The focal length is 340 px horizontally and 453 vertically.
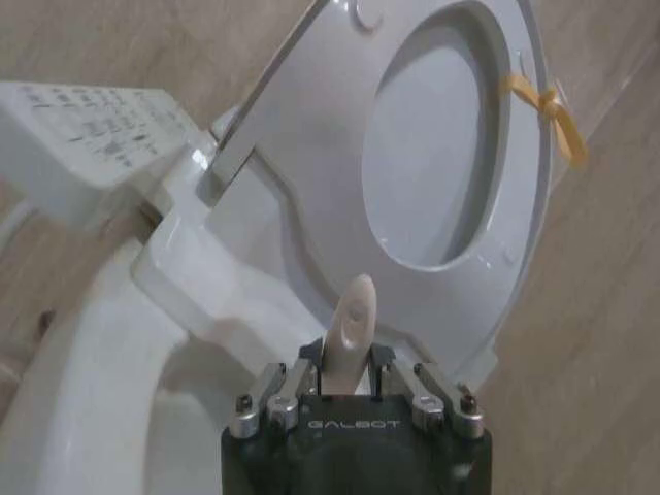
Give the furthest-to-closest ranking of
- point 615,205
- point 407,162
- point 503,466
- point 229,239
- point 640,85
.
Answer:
point 640,85 > point 615,205 > point 503,466 > point 407,162 > point 229,239

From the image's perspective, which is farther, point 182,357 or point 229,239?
point 229,239

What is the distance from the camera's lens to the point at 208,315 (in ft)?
1.09

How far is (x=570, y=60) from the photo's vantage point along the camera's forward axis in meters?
0.85

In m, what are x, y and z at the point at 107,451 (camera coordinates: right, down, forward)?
(-0.119, 0.081, 0.179)

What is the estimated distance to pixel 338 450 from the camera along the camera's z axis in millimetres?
115

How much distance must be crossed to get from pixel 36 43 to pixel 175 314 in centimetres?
43.5

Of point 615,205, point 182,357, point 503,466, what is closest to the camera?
point 182,357

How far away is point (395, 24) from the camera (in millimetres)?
377

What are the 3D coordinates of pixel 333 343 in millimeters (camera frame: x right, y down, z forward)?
(2, 39, 187)

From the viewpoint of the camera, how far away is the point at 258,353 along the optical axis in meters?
0.35

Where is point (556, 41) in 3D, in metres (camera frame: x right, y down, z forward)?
(0.570, -0.393, 0.827)

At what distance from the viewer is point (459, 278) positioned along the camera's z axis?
0.42 m

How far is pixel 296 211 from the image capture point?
38.5cm

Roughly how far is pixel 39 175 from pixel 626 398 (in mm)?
781

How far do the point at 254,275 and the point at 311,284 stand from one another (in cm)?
6.9

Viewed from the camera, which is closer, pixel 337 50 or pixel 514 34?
pixel 337 50

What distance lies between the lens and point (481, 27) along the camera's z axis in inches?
18.84

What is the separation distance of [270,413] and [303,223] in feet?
0.88

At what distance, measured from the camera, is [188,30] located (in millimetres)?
577

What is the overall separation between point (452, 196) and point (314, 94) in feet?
0.85

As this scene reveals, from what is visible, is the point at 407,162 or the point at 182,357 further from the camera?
the point at 407,162

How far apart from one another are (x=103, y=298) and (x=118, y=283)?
0.03 m
